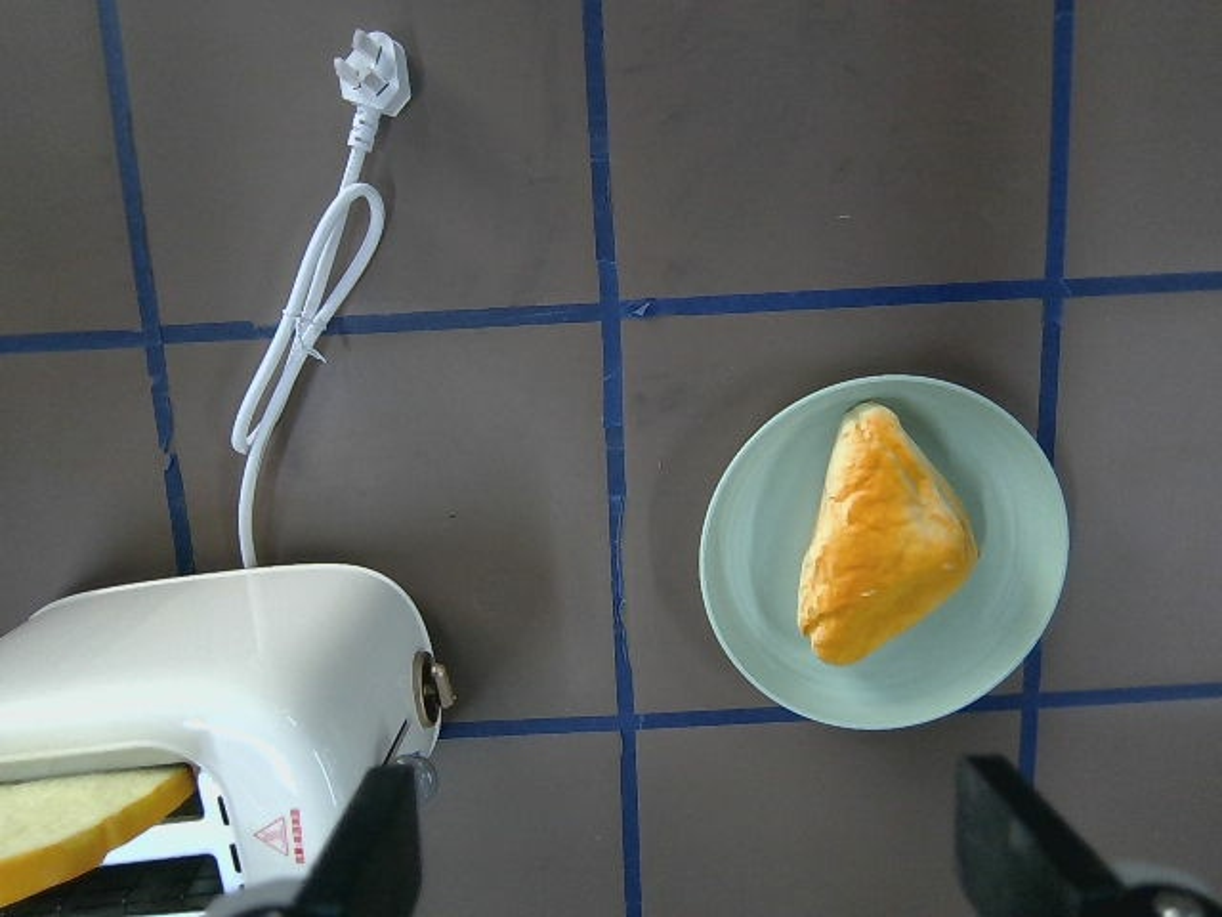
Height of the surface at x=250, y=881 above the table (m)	0.160
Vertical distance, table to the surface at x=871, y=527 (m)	0.049
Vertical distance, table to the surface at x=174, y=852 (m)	0.157
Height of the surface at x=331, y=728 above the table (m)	0.139
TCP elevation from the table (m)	0.333
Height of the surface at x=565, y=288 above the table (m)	0.000
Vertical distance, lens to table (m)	0.476
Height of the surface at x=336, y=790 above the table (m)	0.154
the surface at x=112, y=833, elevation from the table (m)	0.199
